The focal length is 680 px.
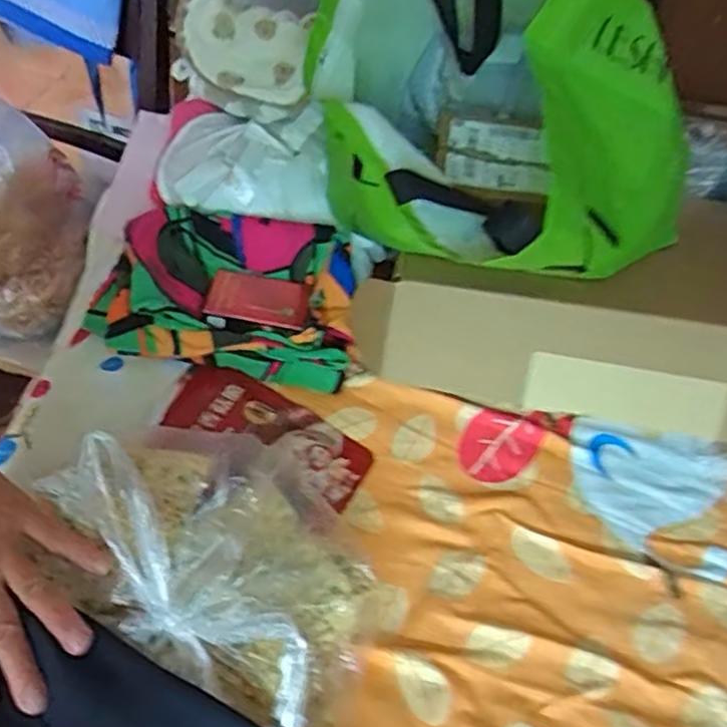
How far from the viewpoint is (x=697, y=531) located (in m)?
0.566

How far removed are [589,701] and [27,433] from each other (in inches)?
18.00

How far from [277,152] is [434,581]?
15.98 inches

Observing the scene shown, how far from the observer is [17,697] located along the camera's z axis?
15.34 inches

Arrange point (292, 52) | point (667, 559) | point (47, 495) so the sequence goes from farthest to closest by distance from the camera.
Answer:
point (292, 52) > point (667, 559) > point (47, 495)

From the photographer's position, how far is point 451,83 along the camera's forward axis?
0.617 m

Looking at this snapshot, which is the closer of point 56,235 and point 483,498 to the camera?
point 483,498

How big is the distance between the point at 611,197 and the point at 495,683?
1.109 ft

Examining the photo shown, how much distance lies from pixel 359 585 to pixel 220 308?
261mm

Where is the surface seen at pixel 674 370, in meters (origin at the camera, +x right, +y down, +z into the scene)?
(0.224, 0.005, 0.522)

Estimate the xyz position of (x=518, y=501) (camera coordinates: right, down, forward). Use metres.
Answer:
(0.122, 0.110, 0.562)

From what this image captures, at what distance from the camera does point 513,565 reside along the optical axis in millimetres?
529

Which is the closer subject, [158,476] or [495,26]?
[158,476]

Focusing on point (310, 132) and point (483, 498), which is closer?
point (483, 498)

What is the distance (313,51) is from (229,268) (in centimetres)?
20.7

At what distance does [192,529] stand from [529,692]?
25.1cm

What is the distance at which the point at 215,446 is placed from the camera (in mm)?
462

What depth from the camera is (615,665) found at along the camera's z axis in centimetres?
48.7

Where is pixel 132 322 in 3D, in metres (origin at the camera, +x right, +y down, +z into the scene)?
(-0.189, -0.034, 0.541)

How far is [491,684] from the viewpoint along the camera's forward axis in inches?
18.51

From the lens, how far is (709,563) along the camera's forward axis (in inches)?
21.64

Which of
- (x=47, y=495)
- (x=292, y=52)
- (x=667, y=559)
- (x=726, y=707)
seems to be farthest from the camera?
(x=292, y=52)

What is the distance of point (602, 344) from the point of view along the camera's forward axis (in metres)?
0.526
